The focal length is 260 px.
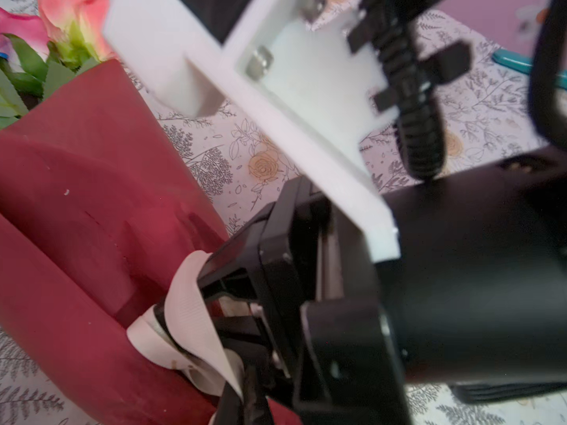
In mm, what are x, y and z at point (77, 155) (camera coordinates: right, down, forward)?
(-120, -31, 140)

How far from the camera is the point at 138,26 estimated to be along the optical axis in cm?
6.0

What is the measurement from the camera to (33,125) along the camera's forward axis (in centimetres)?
14.3

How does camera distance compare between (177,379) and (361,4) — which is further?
(177,379)

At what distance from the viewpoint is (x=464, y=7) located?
1.626 feet

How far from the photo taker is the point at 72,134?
0.15m

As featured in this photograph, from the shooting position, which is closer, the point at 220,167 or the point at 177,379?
the point at 177,379

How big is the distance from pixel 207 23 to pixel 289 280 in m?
0.06

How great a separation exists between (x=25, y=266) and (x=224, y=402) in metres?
0.11

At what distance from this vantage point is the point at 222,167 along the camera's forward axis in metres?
0.23

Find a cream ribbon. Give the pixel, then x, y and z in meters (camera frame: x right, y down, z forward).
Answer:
(190, 308), at (-0.035, 0.034, 0.094)

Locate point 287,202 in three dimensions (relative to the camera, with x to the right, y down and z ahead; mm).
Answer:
(0, -3, 98)

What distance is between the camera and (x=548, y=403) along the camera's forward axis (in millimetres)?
211

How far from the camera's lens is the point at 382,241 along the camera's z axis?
6.5 centimetres

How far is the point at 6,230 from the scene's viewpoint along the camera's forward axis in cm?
10.6

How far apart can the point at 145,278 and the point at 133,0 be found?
0.12m

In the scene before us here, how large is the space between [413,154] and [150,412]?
14.1 cm

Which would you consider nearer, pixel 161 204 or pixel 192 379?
pixel 192 379
